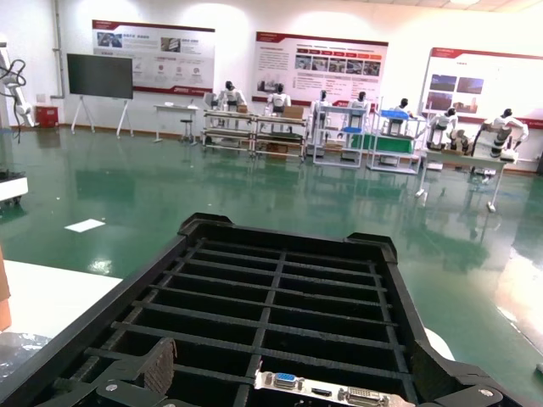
Q: What's the distance from my viewpoint to the spot at pixel (x=314, y=33)? No need to be exact.
A: That's 623 centimetres.
Q: The spot at pixel (x=497, y=143) and the spot at pixel (x=190, y=121): which is further from the camera?
A: The spot at pixel (x=190, y=121), it's more distant.
Q: Could you estimate how far the spot at pixel (x=49, y=69) is from the camera? No need to be exact.
A: Estimated at 649 centimetres.
Q: The spot at pixel (x=497, y=143) from the spot at pixel (x=437, y=35), distance? No need to be exact.
A: Approximately 293 centimetres.
